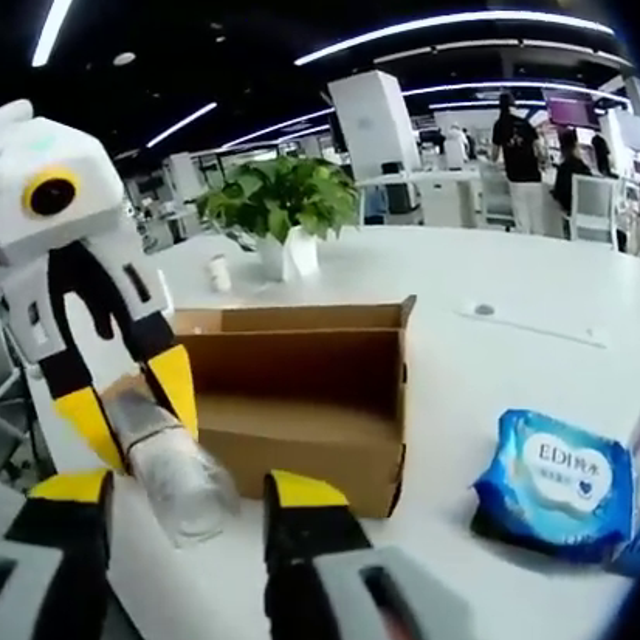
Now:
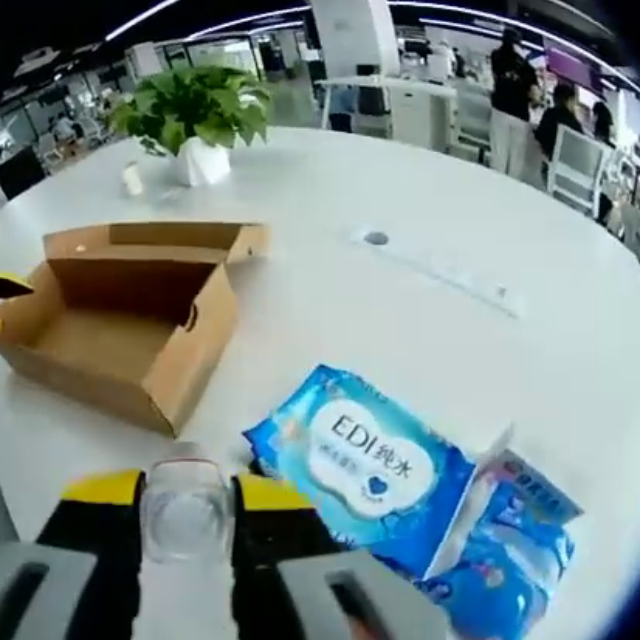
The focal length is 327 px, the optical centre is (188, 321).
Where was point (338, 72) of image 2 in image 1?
[365, 173]
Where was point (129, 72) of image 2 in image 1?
[166, 182]
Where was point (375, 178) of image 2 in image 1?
[454, 260]
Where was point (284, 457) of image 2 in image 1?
[519, 491]
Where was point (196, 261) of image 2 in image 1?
[371, 330]
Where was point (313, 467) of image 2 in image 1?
[543, 490]
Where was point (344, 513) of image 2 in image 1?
[568, 518]
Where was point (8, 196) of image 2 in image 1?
hidden
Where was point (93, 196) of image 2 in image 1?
[169, 291]
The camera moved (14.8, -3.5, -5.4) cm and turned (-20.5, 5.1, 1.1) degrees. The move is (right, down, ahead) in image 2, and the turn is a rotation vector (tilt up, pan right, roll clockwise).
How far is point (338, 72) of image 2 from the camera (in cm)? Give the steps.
Same point in image 1: (365, 173)
Lens distortion: too large to triangulate
Depth ≈ 350.9 cm
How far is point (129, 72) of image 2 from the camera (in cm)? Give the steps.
Same point in image 1: (166, 182)
Lens distortion: too large to triangulate
Depth ≈ 458.7 cm
